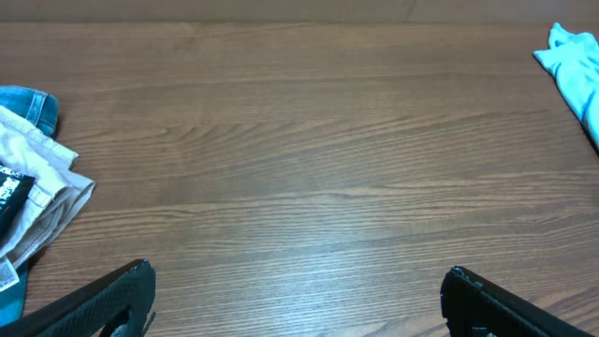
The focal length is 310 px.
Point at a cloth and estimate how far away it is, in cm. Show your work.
Position in the image: (32, 103)
Edges: (23, 116), (39, 90)
Size in pixels = √((39 − 23)² + (116 − 90)²) = 31 px
Physical size ≈ 3.7 cm
Depth = focal length × physical size / size in pixels = 310 × 3.7 / 31 = 37.0 cm
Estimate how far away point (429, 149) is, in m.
0.455
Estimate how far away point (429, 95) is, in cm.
51.7
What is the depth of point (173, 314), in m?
0.306
